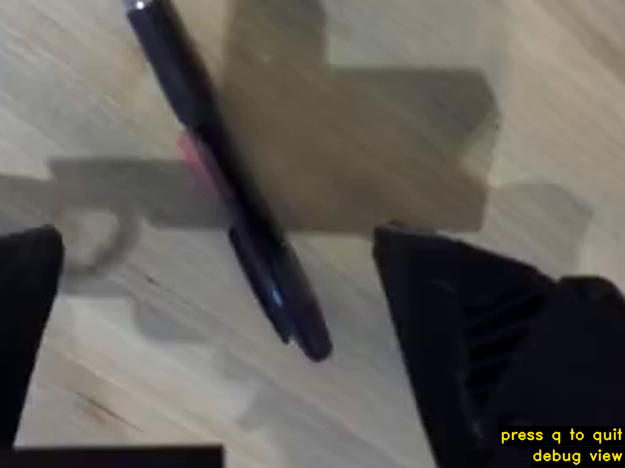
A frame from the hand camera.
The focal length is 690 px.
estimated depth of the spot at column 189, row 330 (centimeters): 23.5
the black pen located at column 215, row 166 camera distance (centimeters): 19.4
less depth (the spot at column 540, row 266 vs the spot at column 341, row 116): spot at column 341, row 116
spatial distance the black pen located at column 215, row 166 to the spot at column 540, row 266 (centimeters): 10.6
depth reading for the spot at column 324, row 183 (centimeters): 20.6
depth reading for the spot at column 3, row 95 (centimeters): 18.5
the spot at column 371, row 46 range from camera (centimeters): 18.4
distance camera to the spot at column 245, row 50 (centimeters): 18.3
